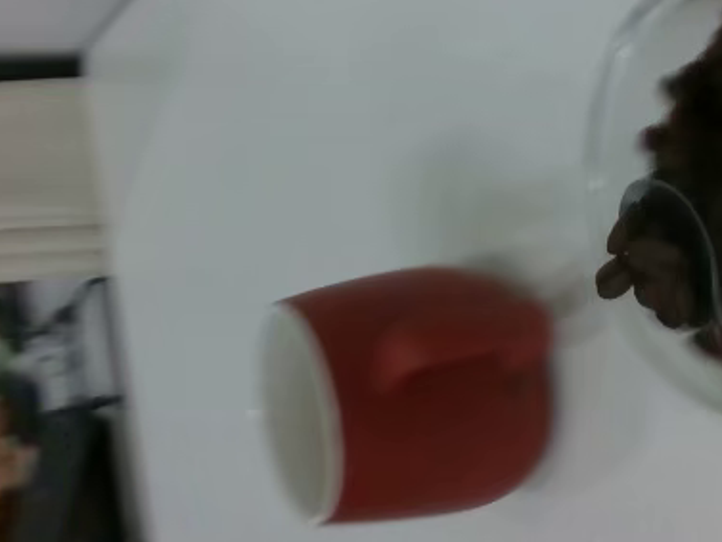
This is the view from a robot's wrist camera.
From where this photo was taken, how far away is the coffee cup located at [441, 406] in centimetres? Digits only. 37.9
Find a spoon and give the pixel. [663, 259]
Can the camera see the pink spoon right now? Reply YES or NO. NO.
